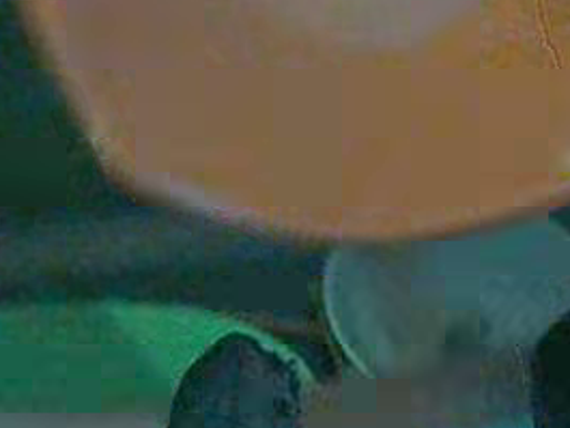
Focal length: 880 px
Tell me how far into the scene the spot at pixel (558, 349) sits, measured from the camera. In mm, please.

~93 mm

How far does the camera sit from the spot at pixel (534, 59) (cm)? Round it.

~23 cm

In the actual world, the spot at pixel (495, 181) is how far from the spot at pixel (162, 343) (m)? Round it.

~0.30 m

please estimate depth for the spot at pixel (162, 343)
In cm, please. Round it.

~48 cm

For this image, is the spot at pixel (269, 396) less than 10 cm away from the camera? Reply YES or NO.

YES

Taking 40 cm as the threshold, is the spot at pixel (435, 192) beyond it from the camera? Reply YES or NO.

NO

